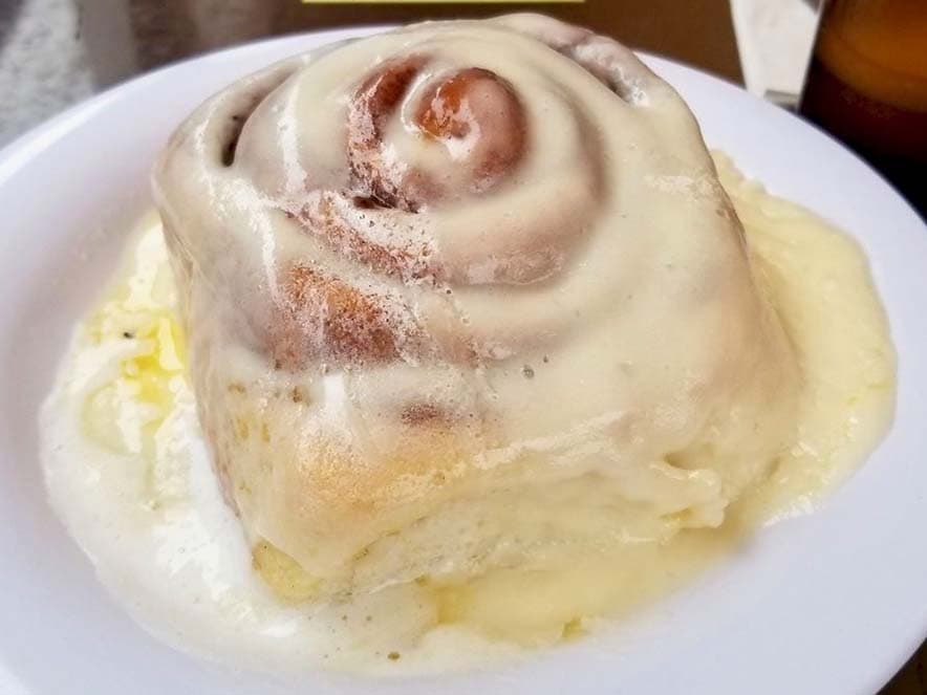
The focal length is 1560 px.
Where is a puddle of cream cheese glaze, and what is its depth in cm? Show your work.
Location: (418, 627)
Opposite edges: (72, 526), (890, 407)
Apparent span = √((890 − 72)² + (526 − 407)²) = 827 px
Physical span ≈ 14.8 cm
Distance = focal length × physical span ÷ apparent span = 1560 × 14.8 ÷ 827 = 27.9 cm
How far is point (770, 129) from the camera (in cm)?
34.5
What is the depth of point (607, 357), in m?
0.260
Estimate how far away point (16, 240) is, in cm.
31.5
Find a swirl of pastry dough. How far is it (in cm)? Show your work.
Location: (465, 294)
Opposite edges: (166, 231), (790, 356)
Apparent span = √((790 − 166)² + (356 − 231)²) = 636 px
Physical span ≈ 10.9 cm
Distance = focal length × physical span ÷ apparent span = 1560 × 10.9 ÷ 636 = 26.7 cm
